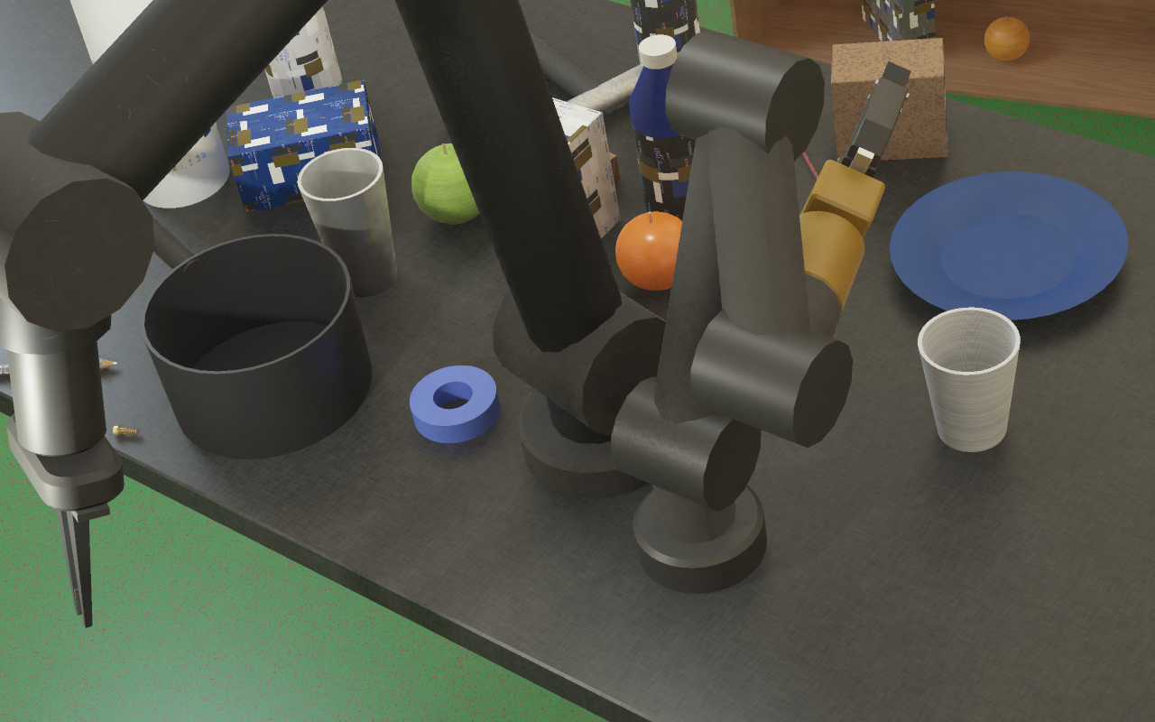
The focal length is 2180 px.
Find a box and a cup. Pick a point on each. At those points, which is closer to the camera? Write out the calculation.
Box: pixel (294, 139), depth ≈ 194.5 cm
Cup: pixel (970, 395), depth ≈ 157.6 cm
Compare the depths: 157.6 < 194.5
Closer to the camera: cup
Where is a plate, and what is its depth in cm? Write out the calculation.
Position in the image: (1009, 245)
Edge pixels: (890, 245), (1127, 245)
Size in the image = 1127 − 890 = 237 px
Actual size ≈ 18.9 cm
Depth = focal length × actual size / size in the image = 2180 × 18.9 / 237 = 173.8 cm
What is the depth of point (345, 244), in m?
1.822
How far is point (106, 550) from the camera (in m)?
2.925
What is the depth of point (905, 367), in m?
1.704
